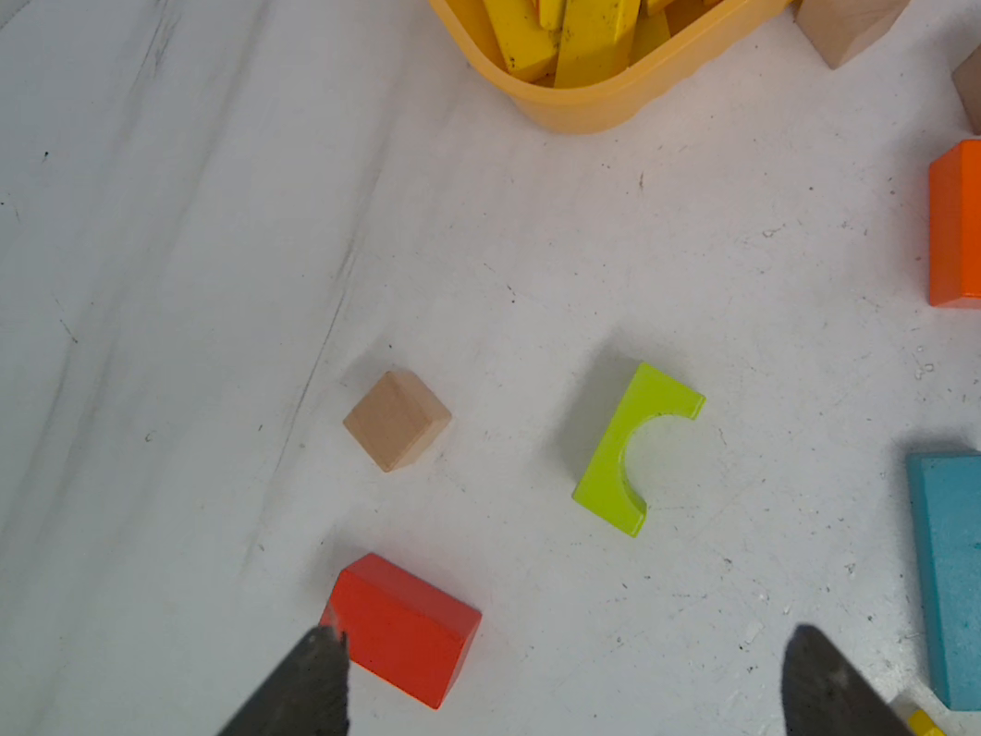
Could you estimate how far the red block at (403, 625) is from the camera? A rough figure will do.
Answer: ~25cm
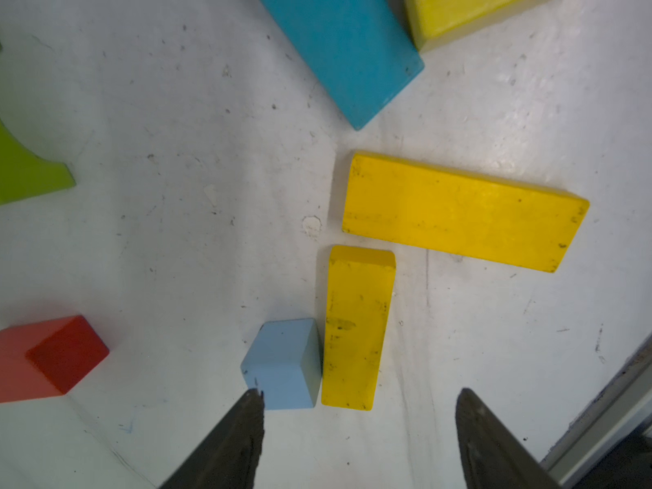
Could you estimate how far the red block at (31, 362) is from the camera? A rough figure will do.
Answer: ~13cm
